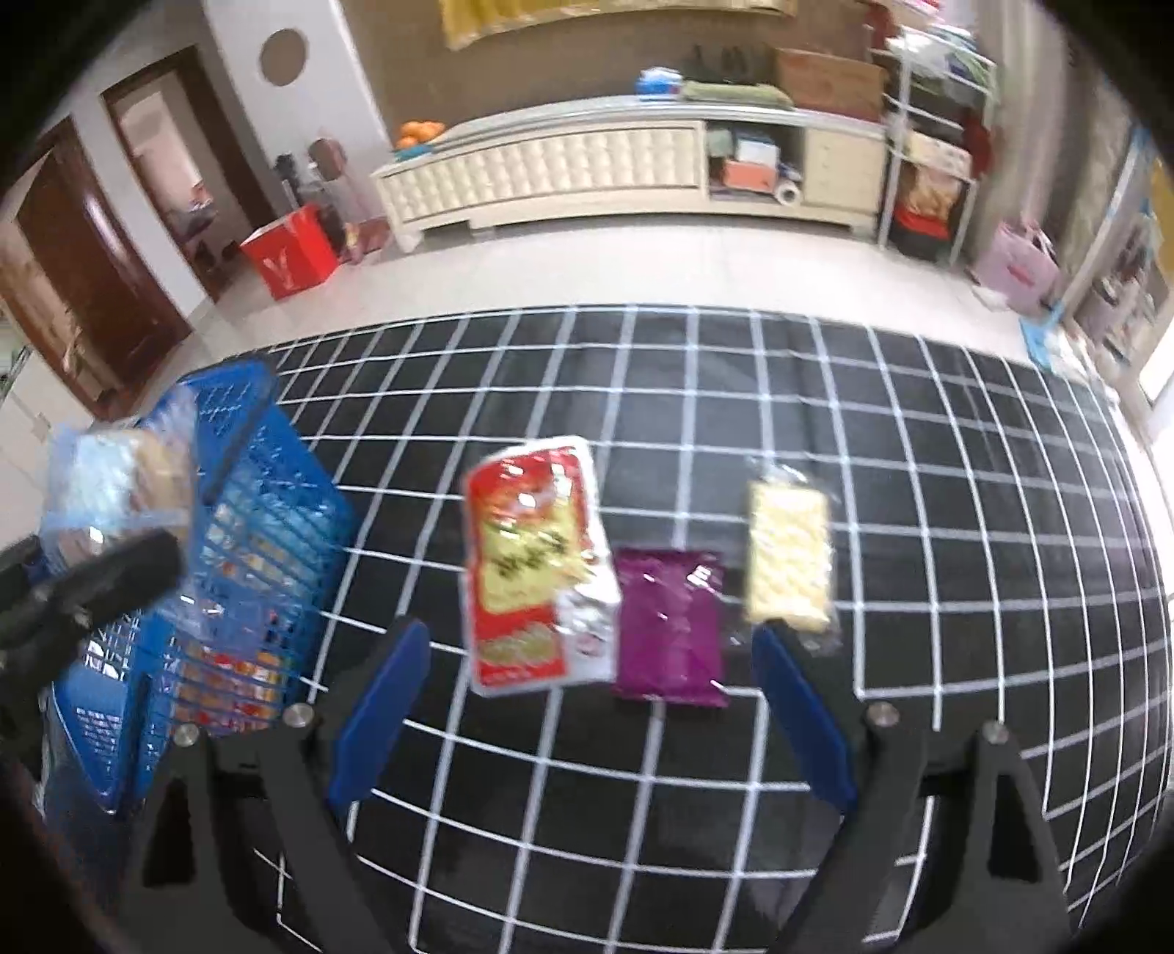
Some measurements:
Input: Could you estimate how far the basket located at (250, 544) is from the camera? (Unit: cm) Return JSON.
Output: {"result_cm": 18.3}
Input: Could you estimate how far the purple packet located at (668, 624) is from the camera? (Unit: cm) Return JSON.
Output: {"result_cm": 21.2}
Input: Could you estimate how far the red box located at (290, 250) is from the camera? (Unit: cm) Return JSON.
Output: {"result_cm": 136.6}
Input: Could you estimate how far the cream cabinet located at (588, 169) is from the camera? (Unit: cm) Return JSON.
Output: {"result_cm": 115.2}
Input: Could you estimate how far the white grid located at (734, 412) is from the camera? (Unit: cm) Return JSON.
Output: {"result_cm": 28.2}
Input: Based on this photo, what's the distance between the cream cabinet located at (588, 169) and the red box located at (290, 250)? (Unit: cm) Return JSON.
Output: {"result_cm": 127.0}
